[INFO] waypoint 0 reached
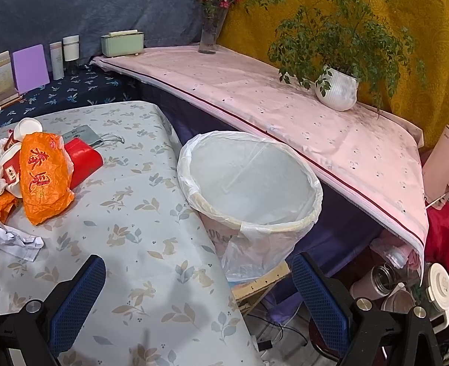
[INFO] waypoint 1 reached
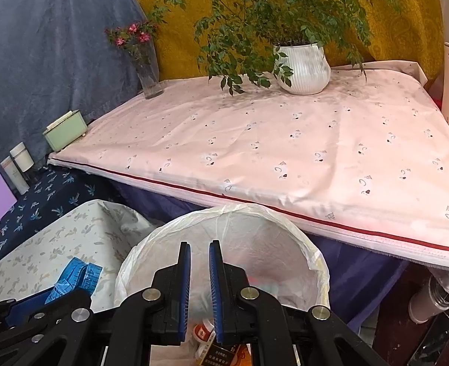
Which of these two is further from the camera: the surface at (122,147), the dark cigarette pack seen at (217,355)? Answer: surface at (122,147)
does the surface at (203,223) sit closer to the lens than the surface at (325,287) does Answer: No.
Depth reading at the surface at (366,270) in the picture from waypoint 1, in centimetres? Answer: 47.7
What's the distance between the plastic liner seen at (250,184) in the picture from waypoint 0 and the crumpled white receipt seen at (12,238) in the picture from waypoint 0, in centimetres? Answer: 47.3
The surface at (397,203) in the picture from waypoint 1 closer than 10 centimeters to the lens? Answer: No.
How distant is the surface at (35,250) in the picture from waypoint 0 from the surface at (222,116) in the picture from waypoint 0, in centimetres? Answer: 46.7
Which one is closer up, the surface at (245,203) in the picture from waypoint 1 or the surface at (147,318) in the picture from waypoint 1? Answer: surface at (147,318) in the picture from waypoint 1
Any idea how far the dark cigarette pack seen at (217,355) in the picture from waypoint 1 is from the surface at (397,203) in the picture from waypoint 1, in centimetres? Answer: 32.5
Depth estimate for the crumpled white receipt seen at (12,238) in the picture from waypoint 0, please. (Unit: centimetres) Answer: 17.4
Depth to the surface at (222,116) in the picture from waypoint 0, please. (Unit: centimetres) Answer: 53.5
